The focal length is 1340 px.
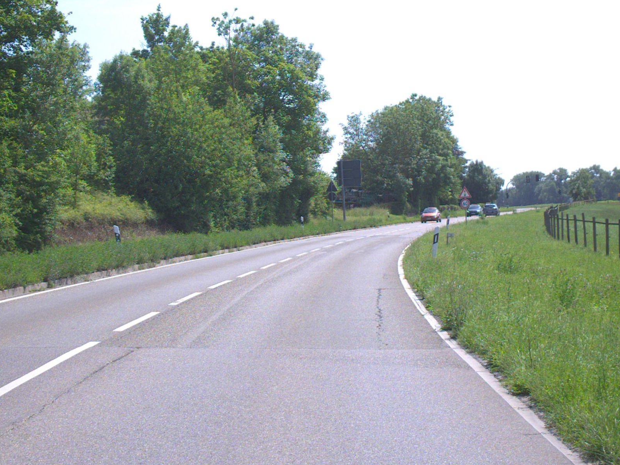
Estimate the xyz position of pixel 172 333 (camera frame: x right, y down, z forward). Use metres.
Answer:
(-1.62, 1.18, 15.68)

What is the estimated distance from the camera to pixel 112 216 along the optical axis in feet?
170

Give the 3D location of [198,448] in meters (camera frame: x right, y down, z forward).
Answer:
(-0.69, 1.34, 8.30)

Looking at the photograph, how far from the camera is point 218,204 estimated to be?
215 ft

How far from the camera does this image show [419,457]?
8124mm

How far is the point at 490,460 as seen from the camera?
26.3 ft

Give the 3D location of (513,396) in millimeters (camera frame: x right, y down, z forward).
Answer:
(1631, 1306, 10766)

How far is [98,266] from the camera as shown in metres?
29.6

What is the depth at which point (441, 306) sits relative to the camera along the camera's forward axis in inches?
785

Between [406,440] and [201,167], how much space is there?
53.8 metres

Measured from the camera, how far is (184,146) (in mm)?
61987

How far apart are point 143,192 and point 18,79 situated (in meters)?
22.4

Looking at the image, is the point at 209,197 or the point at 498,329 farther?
the point at 209,197

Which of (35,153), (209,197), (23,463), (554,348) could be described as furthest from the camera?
(209,197)

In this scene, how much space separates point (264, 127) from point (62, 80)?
34.7 metres

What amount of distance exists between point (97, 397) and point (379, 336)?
580 centimetres

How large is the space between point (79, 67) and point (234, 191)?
28.9m

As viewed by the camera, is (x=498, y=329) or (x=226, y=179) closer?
(x=498, y=329)

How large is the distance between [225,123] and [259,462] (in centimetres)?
5679

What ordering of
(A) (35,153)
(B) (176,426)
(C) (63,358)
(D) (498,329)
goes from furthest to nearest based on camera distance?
(A) (35,153) > (D) (498,329) > (C) (63,358) > (B) (176,426)

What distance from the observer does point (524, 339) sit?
12687mm

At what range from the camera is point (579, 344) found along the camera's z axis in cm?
1276
